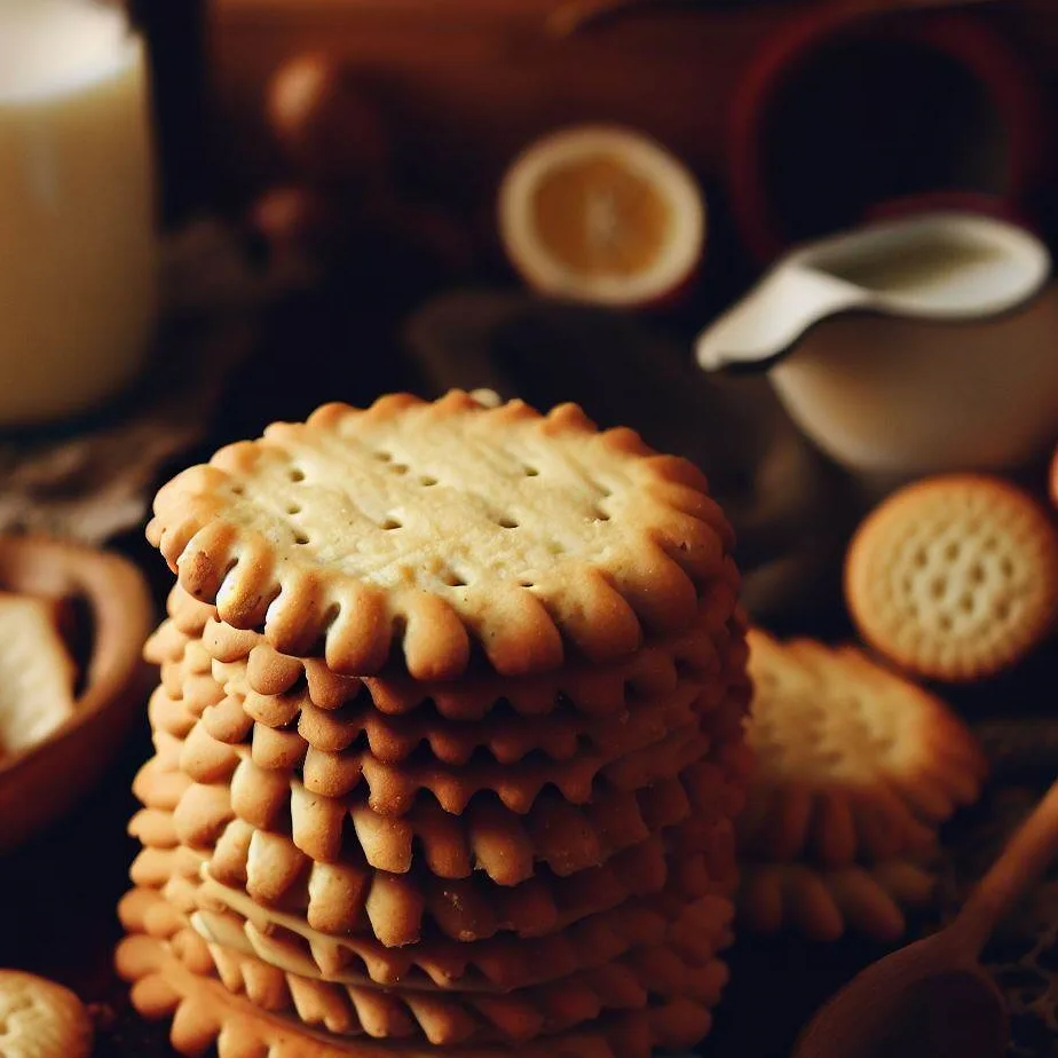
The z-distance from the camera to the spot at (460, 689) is 26.4 cm.
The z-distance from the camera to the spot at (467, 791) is 26.8 cm.
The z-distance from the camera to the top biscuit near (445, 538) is 27.5 cm.
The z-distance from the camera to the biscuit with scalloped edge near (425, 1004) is 28.4 cm.
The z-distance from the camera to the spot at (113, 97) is 40.4 cm.
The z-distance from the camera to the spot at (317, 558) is 27.1 cm.
